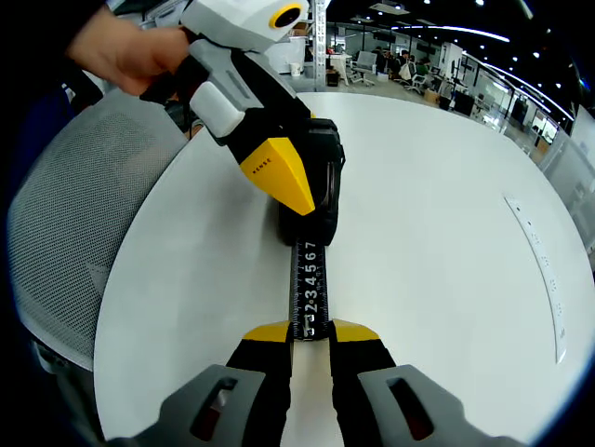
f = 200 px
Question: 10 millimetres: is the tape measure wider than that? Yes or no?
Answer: Yes

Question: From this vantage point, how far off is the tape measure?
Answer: 136 millimetres

